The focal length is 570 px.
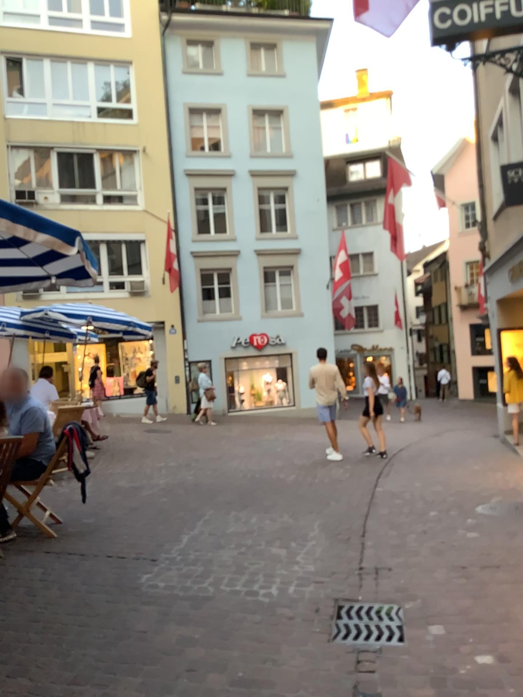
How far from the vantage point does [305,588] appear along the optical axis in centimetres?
348

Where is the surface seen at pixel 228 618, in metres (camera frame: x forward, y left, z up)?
(3.09, 0.17, -1.49)

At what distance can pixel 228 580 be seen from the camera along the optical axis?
360 cm

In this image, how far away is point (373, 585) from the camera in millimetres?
3496

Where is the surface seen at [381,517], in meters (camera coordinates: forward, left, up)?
(4.79, -1.01, -1.47)

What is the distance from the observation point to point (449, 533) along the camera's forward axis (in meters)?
4.29

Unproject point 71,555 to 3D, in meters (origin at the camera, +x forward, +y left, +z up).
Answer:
(4.02, 1.33, -1.51)

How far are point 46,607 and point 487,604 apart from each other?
8.01ft

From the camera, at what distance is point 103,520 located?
4.86 meters

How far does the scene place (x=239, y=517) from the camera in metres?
4.89

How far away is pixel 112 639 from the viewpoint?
285cm

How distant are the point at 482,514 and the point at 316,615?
2.13m

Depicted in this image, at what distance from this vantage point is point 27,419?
14.9 ft

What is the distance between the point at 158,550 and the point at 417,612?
189 centimetres

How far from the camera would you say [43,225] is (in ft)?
8.97
